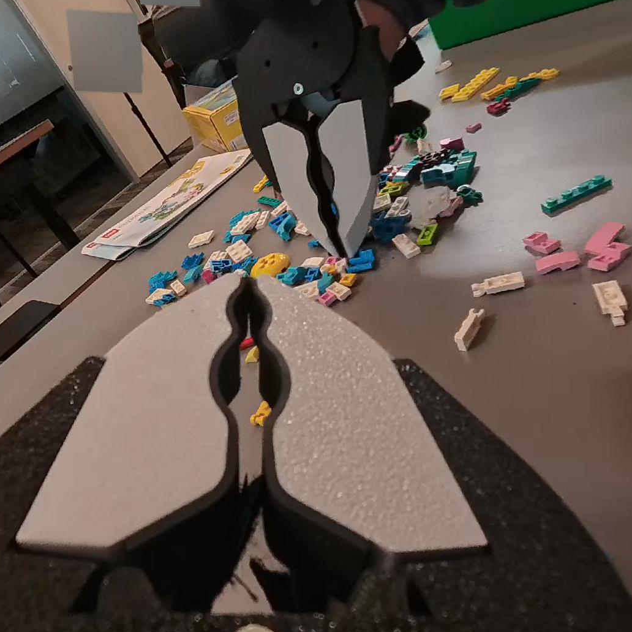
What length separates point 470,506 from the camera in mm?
73

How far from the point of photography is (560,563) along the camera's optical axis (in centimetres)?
6.7

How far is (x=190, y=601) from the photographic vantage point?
181 mm

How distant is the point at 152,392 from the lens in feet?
0.276

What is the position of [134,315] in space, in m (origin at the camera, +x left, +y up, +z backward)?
(0.157, 0.002, -0.401)

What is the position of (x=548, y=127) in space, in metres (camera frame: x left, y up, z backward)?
(-0.149, 0.126, -0.351)

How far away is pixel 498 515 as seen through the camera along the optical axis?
0.236 ft

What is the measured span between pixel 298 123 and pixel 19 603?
28.1cm

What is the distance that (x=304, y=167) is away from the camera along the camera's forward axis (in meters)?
0.294

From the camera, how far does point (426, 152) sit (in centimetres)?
39.2

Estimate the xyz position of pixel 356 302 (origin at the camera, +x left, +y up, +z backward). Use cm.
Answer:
(-2.0, 0.8, -28.9)

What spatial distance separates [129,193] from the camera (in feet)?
13.222

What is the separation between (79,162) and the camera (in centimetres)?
391.7
